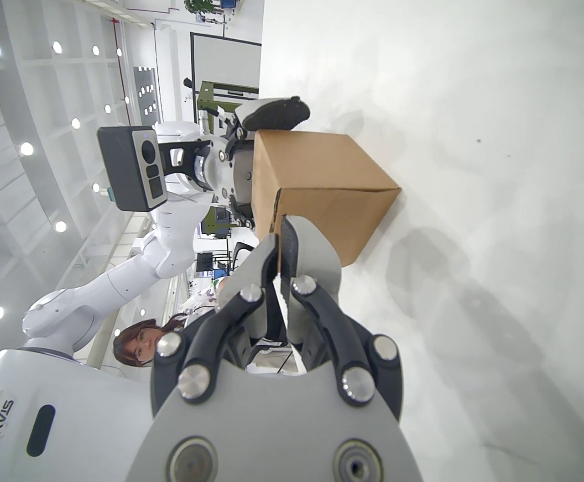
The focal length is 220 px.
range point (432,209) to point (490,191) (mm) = 29
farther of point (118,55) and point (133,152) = point (118,55)
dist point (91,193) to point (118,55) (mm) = 3632
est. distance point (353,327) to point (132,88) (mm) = 7850
